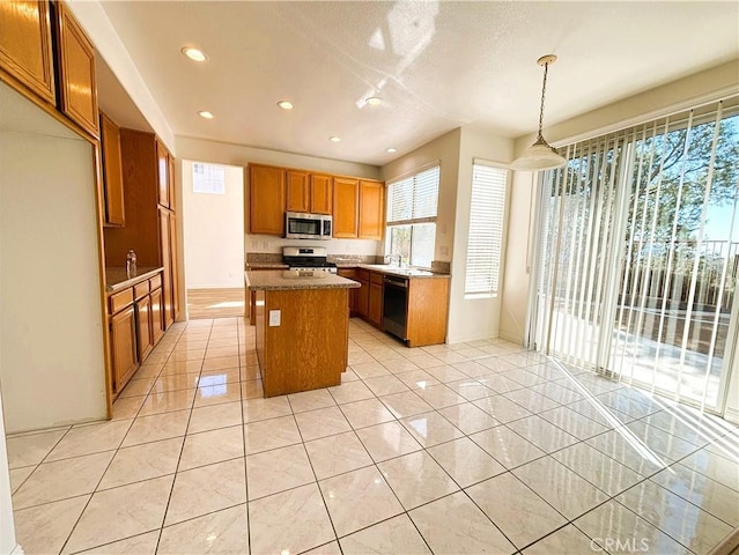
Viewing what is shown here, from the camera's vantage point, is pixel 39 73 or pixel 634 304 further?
pixel 634 304

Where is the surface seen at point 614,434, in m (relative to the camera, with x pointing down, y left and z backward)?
(1.08, -1.69, -2.09)

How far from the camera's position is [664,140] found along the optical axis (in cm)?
258

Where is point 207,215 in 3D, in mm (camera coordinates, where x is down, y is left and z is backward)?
(-1586, 4150, -7710)

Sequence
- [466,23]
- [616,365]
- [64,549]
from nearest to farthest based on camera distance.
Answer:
[64,549]
[466,23]
[616,365]

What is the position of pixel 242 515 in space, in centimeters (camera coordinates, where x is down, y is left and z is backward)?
(109, 58, -138)

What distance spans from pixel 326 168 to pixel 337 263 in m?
1.65

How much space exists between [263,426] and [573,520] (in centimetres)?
180

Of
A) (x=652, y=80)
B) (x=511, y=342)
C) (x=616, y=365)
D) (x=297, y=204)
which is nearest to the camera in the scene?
(x=652, y=80)

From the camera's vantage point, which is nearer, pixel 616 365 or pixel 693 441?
pixel 693 441

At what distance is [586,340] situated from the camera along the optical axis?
3159 mm

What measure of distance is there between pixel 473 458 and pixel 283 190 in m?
4.23

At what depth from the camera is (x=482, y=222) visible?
3.90 meters

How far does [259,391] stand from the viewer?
254 centimetres

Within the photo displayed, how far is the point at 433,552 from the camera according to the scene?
1.25 meters

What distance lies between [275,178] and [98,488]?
4.02m

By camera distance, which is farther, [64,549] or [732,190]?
[732,190]

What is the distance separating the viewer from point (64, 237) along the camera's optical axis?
1.86 meters

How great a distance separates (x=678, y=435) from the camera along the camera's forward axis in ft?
6.92

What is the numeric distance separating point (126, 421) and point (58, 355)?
60 cm

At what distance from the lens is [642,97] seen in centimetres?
267

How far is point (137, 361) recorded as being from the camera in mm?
2695

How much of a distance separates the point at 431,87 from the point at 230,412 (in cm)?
315
